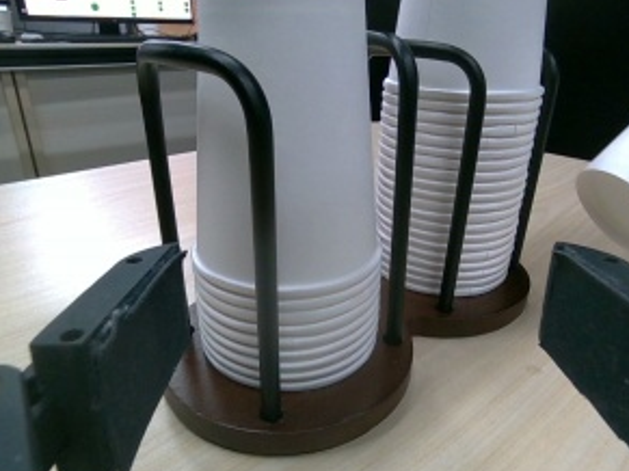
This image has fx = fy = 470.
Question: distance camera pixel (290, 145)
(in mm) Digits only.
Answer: 142

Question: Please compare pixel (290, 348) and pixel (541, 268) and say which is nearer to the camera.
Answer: pixel (290, 348)

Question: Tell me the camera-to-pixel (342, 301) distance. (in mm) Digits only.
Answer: 165

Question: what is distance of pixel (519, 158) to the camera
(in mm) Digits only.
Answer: 213

